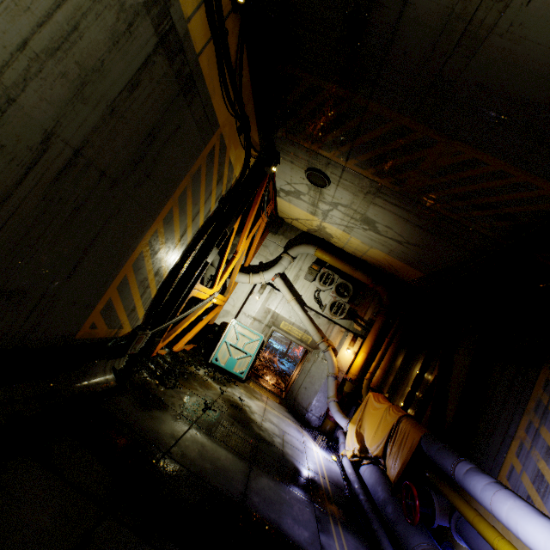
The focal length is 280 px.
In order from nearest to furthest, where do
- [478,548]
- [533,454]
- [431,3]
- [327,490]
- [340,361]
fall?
1. [431,3]
2. [478,548]
3. [533,454]
4. [327,490]
5. [340,361]

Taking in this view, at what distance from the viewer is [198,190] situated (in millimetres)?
5547

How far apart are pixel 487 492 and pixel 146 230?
700 centimetres

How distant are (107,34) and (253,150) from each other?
4.35 m

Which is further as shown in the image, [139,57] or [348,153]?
[348,153]

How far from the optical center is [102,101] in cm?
293

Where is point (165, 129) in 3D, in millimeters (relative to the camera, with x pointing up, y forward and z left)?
(2076, 3920, 1562)

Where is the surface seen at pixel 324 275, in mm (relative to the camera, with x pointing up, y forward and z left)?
(-19, 12195, -2191)

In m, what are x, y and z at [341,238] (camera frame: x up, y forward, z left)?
(1.52, 11.45, -2.77)

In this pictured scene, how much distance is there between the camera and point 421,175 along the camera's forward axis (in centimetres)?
603

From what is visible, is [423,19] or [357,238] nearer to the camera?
[423,19]

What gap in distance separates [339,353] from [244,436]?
5.94 meters

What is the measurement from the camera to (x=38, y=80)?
2.35 m

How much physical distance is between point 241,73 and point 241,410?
27.7 feet

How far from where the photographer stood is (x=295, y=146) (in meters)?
7.50

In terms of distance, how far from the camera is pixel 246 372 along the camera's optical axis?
11.2 meters

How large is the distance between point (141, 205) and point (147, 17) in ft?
7.41

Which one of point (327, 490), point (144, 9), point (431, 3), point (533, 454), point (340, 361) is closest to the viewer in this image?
point (144, 9)

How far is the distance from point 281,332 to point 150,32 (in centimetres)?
1096

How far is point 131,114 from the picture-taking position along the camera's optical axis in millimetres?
3311

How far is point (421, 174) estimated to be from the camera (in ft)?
19.7

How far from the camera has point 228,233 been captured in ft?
26.8

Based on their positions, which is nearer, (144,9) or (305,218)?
(144,9)
